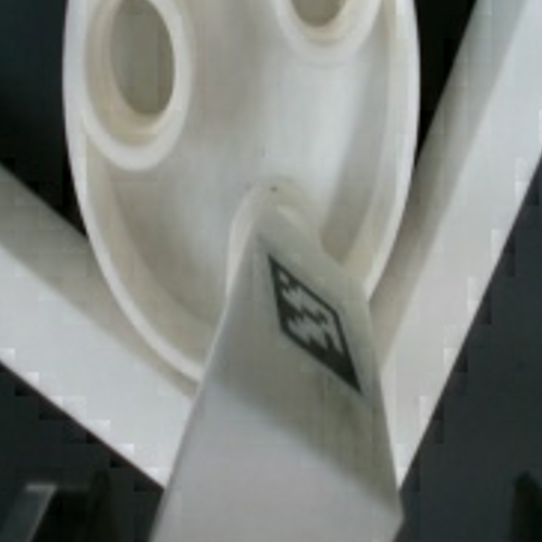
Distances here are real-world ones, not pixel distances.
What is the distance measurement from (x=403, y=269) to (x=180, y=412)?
0.252ft

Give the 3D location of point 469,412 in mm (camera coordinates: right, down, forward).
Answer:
(80, 32, 190)

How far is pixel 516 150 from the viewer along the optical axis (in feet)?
0.458

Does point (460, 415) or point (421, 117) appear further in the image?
point (460, 415)

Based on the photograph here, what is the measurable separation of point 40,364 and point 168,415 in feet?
0.126

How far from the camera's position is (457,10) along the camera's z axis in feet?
0.524

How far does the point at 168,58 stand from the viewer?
15.1 centimetres

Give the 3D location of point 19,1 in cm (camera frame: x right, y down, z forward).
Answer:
(-8.1, -4.9, 15.3)

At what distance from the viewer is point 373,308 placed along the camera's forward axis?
6.44 inches

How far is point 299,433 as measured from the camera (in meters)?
0.070

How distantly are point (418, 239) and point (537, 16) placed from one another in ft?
0.159

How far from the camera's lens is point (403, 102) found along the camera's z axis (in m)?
0.137

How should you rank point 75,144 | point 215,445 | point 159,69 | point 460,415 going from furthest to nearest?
point 460,415 → point 159,69 → point 75,144 → point 215,445

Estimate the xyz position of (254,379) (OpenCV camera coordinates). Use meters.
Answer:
(-0.002, 0.009, 0.072)

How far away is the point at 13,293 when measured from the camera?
13.9 cm

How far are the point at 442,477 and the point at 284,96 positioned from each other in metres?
0.113

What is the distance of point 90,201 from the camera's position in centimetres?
13.4

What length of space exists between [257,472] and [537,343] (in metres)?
0.159

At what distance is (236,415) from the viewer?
67 mm

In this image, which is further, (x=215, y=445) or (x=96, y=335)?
(x=96, y=335)

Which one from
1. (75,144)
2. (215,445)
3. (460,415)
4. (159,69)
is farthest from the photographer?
(460,415)

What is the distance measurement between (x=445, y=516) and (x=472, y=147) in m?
0.100

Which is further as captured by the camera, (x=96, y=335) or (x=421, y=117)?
(x=421, y=117)
